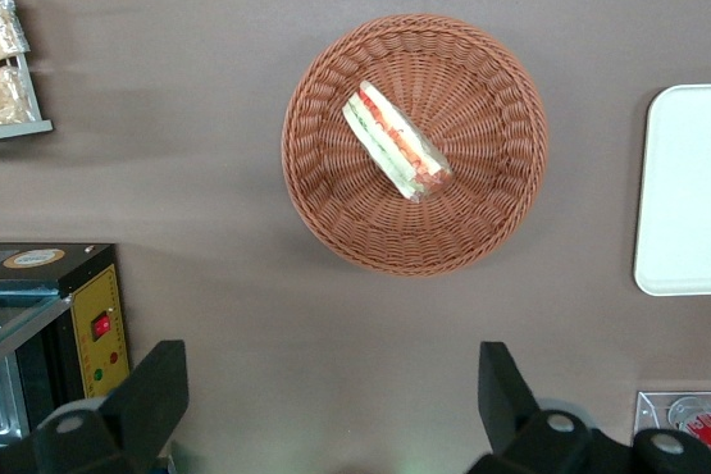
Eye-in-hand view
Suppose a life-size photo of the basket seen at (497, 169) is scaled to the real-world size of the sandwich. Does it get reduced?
yes
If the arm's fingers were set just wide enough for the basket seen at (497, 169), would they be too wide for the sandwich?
yes
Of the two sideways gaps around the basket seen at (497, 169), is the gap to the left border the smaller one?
no
